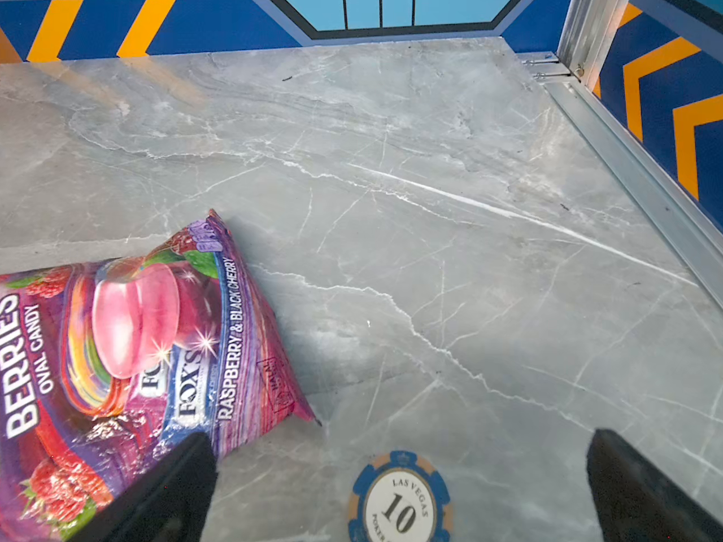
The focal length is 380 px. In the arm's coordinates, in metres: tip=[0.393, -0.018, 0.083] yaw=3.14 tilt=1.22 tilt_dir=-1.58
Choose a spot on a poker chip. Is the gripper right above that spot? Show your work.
Poker chip: at (399, 503)
Where the gripper would land: (392, 509)
Error right in the image ≈ 0.002 m
Error up in the image ≈ 0.002 m
Image right, in the arm's axes = (cos(yaw), sin(yaw)) = (cos(3.14), sin(3.14)) = (-1.000, 0.002)
Image up, in the arm's axes = (-sin(yaw), cos(yaw)) = (-0.002, -1.000)
Move = error right × image right + error up × image up = 0.002 × (-1.000, 0.002) + 0.002 × (-0.002, -1.000) = (-0.002, -0.002) m
Goal = tip + move = (0.393, -0.018) + (-0.002, -0.002) = (0.391, -0.020) m
Distance to move = √((-0.002)² + (-0.002)²) = 0.003 m
Lined up (within 0.02 m)? 0.003 < 0.02, so yes
